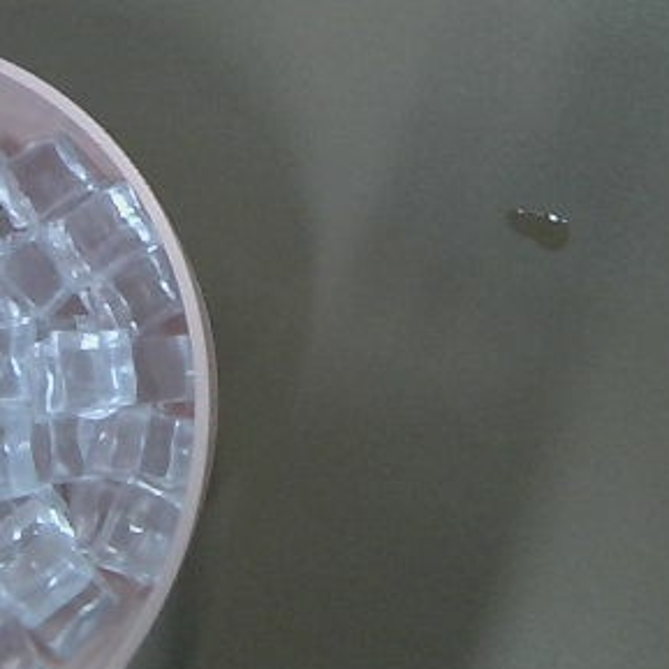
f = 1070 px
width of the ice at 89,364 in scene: 2.5 cm
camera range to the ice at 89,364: 30.5 cm
